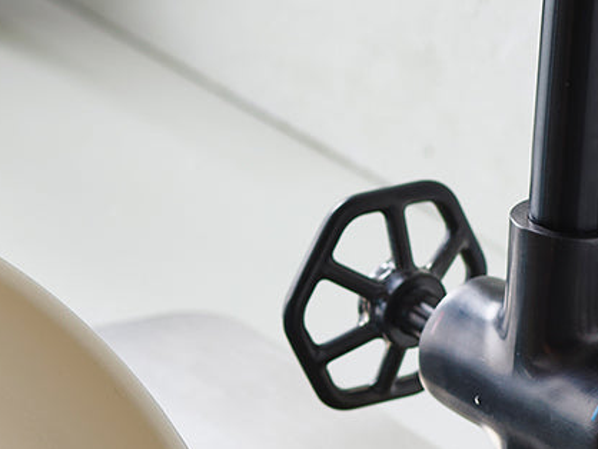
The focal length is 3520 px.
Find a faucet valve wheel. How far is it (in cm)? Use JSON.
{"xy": [379, 290], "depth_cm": 94.5}
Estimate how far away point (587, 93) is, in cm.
85.5
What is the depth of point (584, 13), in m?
0.846
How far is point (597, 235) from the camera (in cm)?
86.9
